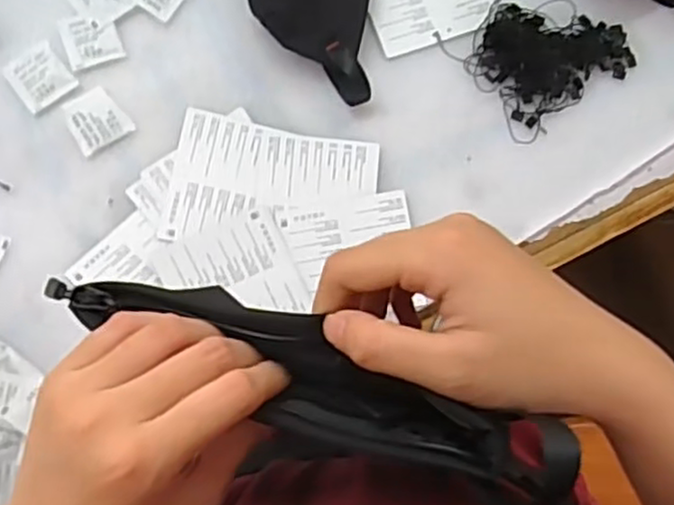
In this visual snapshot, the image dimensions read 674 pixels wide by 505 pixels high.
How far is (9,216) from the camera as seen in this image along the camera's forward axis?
0.534 m

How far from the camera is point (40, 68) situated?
546 millimetres

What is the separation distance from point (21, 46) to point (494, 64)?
0.357 meters

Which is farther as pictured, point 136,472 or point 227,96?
point 227,96

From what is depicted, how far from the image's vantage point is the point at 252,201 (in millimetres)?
543

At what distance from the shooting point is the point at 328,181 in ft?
1.802

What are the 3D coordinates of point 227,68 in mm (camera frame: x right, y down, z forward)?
(-82, -139, 555)

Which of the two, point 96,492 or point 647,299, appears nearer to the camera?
point 96,492

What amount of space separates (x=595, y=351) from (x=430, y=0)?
39.8 centimetres

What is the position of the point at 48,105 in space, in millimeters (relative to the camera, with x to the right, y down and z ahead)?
(-211, -108, 545)

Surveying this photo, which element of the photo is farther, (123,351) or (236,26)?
(236,26)

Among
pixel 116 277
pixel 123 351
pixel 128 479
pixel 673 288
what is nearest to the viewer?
pixel 128 479

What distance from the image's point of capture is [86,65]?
55.1cm

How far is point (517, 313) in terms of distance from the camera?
0.256 meters

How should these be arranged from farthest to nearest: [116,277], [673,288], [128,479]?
[673,288] → [116,277] → [128,479]

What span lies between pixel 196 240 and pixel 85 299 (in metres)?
0.229

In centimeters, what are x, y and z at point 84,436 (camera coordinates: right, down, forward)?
(-8.5, 6.3, 24.7)

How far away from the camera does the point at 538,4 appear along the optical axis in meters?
0.573

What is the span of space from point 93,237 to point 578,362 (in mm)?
391

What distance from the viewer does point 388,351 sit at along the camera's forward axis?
0.832 ft

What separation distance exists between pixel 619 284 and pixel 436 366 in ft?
2.372

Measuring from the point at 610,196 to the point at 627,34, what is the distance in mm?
135

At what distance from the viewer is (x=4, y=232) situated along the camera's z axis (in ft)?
1.743
